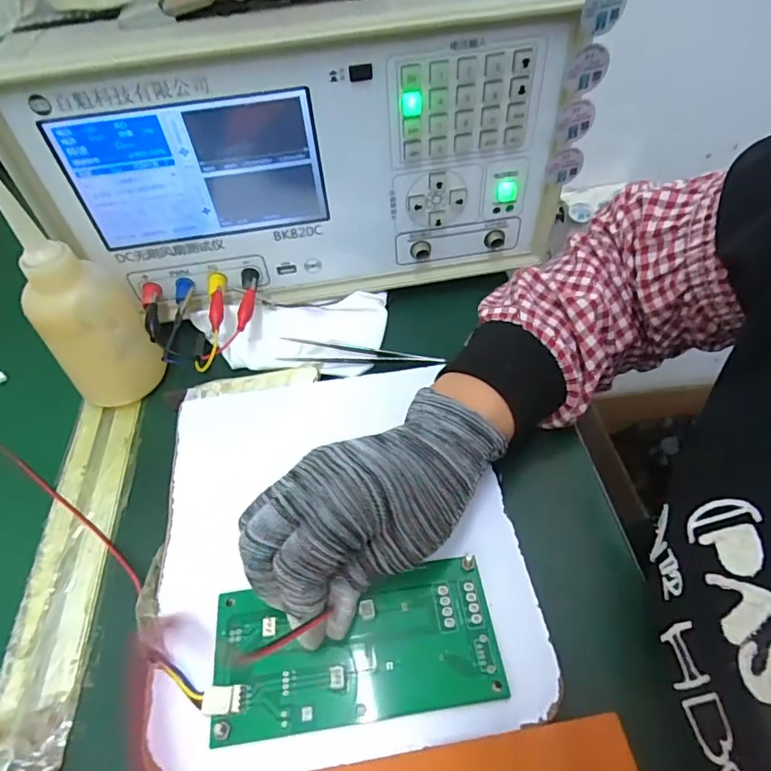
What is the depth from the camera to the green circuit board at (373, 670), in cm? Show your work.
Edges: (213, 672), (492, 626)
Real size across the line of sight ≈ 13.6 cm
Apparent size = √((492 - 213)² + (672 - 626)²) = 283 px
Focal length ≈ 510 px
Depth = focal length · real size / apparent size = 510 · 13.6 / 283 = 24.5 cm
